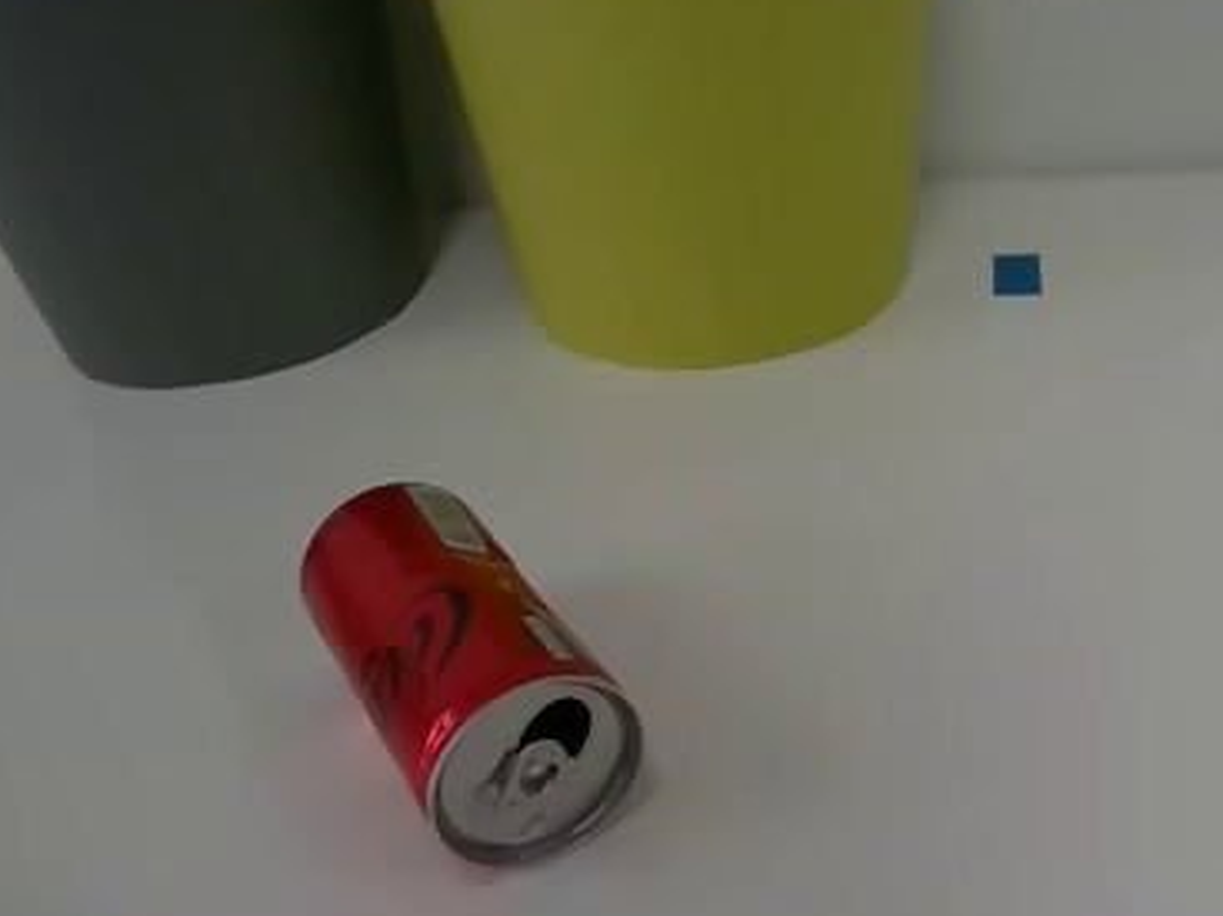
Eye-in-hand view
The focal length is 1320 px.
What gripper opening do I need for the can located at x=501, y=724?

Approximately 4.8cm

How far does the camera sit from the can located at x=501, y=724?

Approximately 28.5cm

